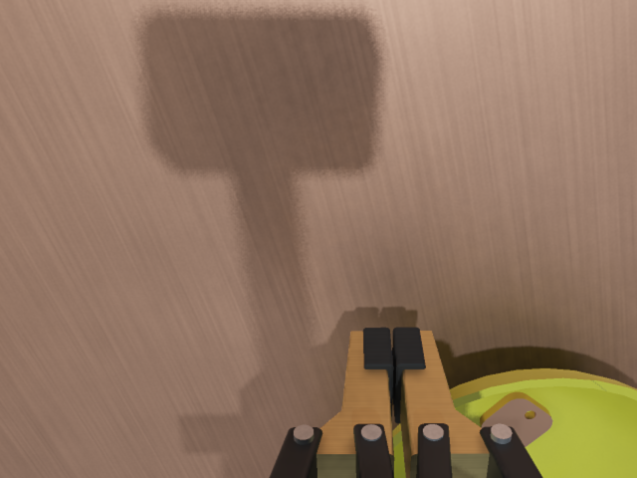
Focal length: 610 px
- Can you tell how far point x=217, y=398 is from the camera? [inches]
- 8.5 in, roughly.
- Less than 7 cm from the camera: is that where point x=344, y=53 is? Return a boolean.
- false
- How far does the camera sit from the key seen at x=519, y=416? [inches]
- The camera is 8.2 in from the key seen at x=519, y=416.
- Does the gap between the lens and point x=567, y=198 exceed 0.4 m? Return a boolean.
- false
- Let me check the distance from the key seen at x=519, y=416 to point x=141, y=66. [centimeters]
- approx 16.4 cm
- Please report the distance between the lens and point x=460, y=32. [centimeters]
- Around 15.4 cm.
